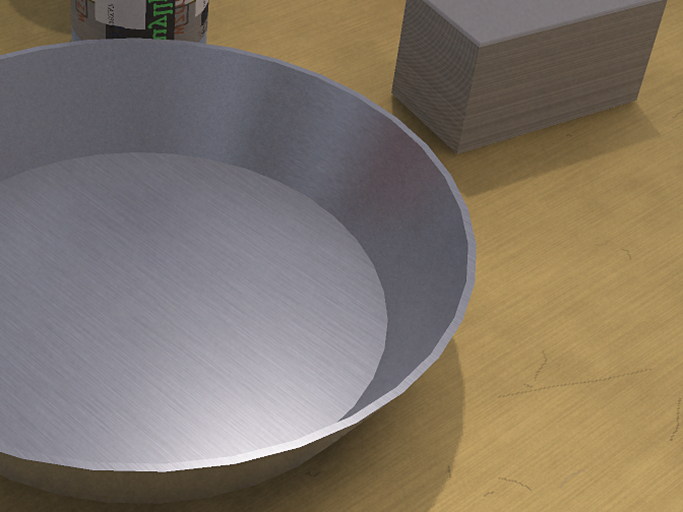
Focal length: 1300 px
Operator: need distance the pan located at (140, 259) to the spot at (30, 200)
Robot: ~5.8 centimetres
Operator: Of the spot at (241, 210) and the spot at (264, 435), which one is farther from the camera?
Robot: The spot at (241, 210)
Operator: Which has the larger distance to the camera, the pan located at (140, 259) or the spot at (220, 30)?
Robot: The spot at (220, 30)
